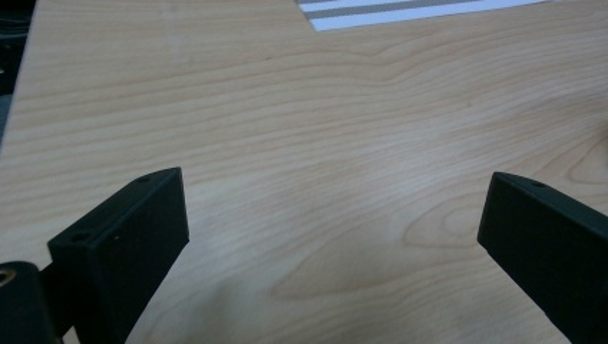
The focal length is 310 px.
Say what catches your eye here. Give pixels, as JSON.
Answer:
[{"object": "placemat", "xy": [402, 12]}]

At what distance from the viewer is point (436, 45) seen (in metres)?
0.217

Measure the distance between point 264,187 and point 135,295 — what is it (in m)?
0.078

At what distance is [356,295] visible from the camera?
0.381 ft

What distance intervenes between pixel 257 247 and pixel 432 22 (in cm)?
21.5

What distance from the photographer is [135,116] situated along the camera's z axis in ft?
0.523

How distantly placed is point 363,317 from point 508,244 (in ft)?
0.181

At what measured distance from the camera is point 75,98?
0.538 feet

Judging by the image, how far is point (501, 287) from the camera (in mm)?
122

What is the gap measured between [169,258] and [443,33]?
236mm

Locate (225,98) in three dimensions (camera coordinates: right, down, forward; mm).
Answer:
(-43, -41, 172)

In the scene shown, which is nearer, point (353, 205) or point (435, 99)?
point (353, 205)

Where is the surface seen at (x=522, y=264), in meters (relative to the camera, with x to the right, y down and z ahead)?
(0.056, 0.024, 0.079)

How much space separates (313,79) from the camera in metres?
0.186

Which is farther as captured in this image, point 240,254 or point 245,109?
point 245,109

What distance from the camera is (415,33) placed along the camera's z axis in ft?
0.733

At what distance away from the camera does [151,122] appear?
0.518 feet

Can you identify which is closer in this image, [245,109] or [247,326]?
[247,326]
